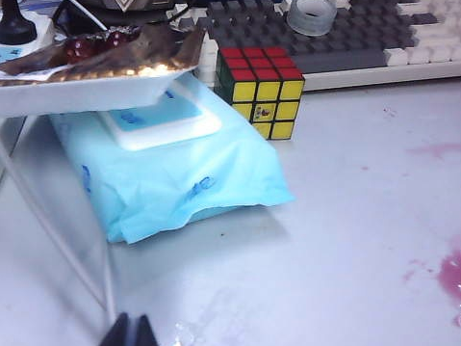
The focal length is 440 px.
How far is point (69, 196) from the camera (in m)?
0.296
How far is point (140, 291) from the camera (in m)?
0.240
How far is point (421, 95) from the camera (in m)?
0.416
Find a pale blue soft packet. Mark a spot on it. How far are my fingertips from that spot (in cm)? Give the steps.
Where the fingertips would meet: pixel (132, 318), depth ≈ 9.5 cm
Pale blue soft packet: pixel (146, 192), depth ≈ 23.7 cm
Forward = object depth - fingertip depth = 23.7 - 9.5 = 14.2 cm
Right of the fingertips ≈ -0.6 cm
Down from the fingertips ≈ -1.1 cm
Total distance = √(forward² + right² + down²) = √(14.2² + (-0.6)² + (-1.1)²) = 14.3 cm
